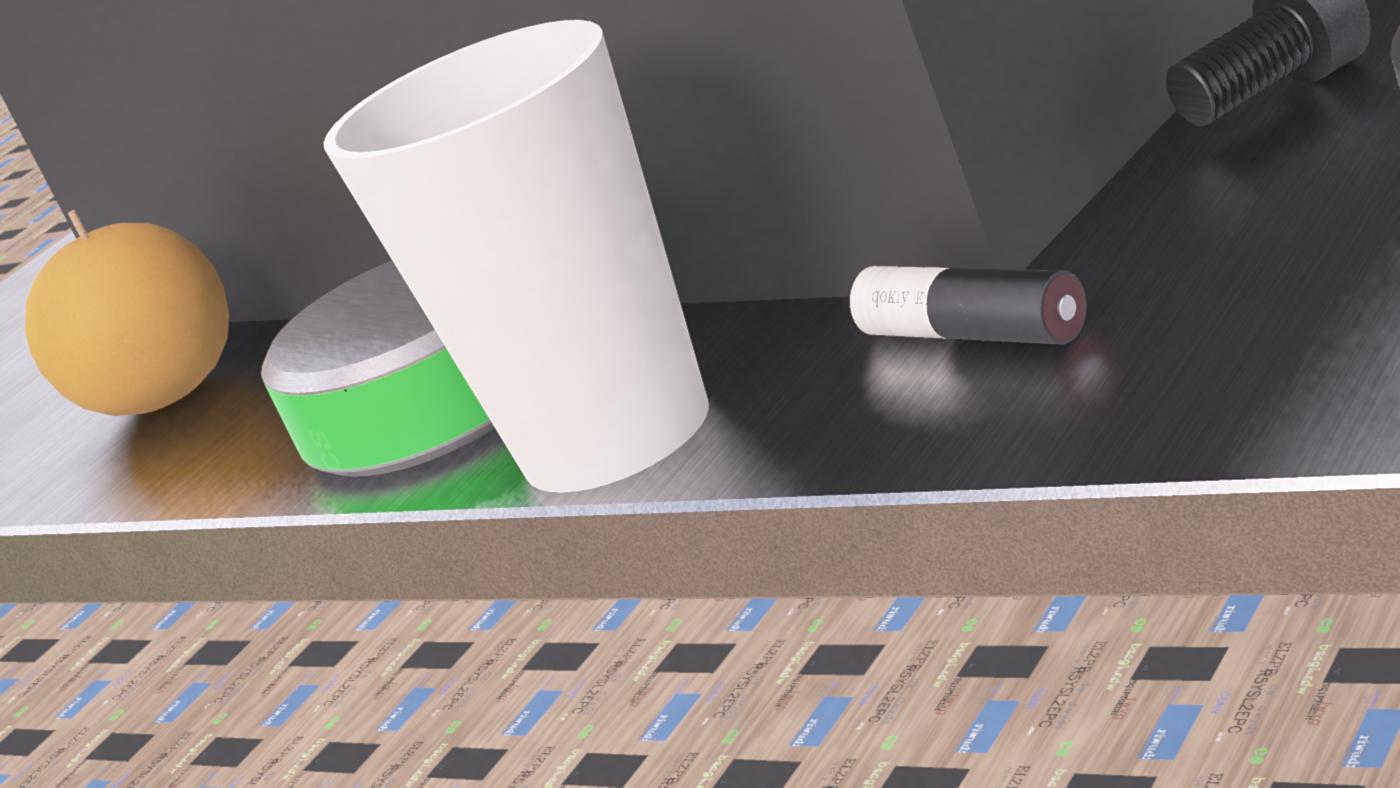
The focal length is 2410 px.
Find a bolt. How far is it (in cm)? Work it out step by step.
Location: (1268, 54)
Endpoints: (1166, 87), (1367, 8)
Size in the image = √((1367 − 1166)² + (87 − 8)²) = 216 px
True size ≈ 6.1 cm
Distance = focal length × true size ÷ size in the image = 2410 × 6.1 ÷ 216 = 68.1 cm
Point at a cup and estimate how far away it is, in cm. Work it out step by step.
Location: (533, 248)
Endpoints: (443, 57), (677, 447)
Size in the image = √((677 − 443)² + (447 − 57)²) = 455 px
True size ≈ 12.2 cm
Distance = focal length × true size ÷ size in the image = 2410 × 12.2 ÷ 455 = 64.6 cm
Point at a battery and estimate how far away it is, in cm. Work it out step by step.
Location: (969, 304)
Endpoints: (967, 339), (968, 268)
Size in the image = √((968 − 967)² + (339 − 268)²) = 71 px
True size ≈ 1.8 cm
Distance = focal length × true size ÷ size in the image = 2410 × 1.8 ÷ 71 = 61.1 cm
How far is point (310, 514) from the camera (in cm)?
68.1
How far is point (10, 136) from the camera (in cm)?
508.9
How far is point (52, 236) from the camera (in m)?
4.219
